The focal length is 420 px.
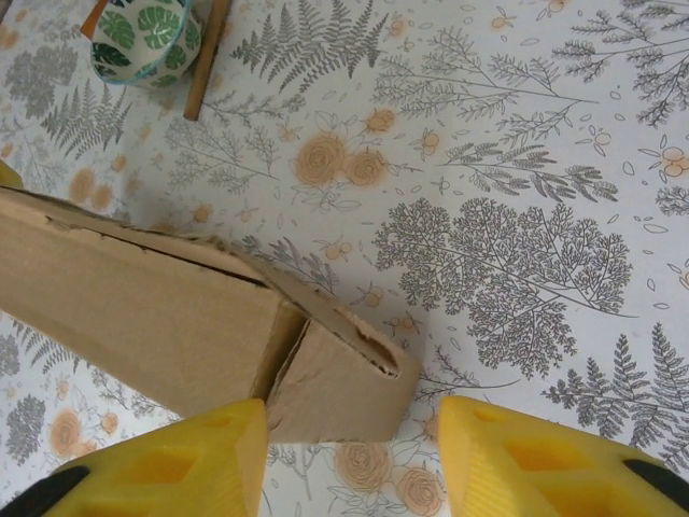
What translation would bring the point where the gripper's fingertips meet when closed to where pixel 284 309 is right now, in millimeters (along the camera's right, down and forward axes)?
(-20, -20, 36)

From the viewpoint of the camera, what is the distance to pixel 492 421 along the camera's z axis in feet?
0.254

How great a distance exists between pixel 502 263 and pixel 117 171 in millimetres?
389

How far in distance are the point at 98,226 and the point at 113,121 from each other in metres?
0.348

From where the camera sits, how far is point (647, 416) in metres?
0.218

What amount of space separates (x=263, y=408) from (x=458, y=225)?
8.55 inches

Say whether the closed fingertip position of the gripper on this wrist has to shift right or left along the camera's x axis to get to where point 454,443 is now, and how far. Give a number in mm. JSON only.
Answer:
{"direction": "right", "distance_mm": 20}

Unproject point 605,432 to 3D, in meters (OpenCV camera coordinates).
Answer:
(0.139, 0.094, 0.224)

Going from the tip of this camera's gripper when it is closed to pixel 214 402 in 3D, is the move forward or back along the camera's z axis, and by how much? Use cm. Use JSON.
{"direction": "forward", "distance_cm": 3.7}

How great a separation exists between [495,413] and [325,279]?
0.235 metres

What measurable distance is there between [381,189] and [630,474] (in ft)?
0.861

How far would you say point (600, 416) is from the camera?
22.6 cm

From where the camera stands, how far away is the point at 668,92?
0.247 meters

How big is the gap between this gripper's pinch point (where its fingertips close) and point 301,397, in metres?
0.054

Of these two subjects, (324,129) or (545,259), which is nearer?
(545,259)

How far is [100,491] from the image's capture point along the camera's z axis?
5.9 cm

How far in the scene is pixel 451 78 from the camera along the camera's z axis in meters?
0.306

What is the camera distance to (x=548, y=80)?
0.277 metres

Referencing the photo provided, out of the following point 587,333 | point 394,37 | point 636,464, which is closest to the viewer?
point 636,464

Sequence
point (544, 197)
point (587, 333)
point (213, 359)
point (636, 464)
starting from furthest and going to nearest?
point (544, 197) → point (587, 333) → point (213, 359) → point (636, 464)

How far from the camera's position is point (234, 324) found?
5.30 inches

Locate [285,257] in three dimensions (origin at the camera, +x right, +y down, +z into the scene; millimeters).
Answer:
(-48, 0, 329)

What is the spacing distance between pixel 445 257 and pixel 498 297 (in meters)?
0.043

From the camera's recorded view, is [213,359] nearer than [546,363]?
Yes

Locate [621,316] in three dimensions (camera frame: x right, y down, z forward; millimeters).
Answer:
(153, 32, 232)

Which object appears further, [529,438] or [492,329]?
[492,329]

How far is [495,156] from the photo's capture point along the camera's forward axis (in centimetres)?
28.0
